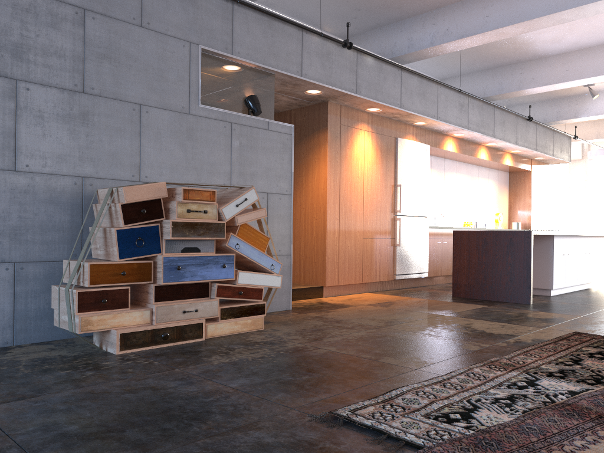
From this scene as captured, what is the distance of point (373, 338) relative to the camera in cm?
444

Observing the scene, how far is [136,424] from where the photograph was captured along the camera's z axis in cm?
238

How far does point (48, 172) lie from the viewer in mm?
4148

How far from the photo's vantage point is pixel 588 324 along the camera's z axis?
5265 millimetres

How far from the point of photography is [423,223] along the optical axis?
888 cm

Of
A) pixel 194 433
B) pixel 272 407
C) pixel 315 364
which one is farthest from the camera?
pixel 315 364

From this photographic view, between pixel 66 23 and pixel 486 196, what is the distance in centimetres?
959

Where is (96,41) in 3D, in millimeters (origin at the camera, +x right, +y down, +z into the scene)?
(-1922, -1655, 4404)

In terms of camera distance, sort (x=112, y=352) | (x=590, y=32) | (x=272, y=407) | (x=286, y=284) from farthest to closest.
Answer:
(x=590, y=32) > (x=286, y=284) > (x=112, y=352) > (x=272, y=407)

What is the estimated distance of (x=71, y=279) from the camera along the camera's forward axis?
3772mm

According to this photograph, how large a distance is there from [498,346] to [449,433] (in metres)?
2.08

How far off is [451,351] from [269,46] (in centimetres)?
384

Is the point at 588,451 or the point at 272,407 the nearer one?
the point at 588,451

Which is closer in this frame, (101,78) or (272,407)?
(272,407)

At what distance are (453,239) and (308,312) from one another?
2792mm

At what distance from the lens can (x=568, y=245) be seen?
26.6ft

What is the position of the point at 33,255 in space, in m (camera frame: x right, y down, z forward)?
(-2.27, 0.14, 4.08)

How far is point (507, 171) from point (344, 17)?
6.76 meters

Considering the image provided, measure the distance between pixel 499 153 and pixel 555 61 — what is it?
2546 mm

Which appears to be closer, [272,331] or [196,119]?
[272,331]

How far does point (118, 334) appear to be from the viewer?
3743 millimetres

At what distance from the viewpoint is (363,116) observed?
25.4 ft

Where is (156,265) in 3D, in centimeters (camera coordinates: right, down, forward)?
(-133, 21, 412)
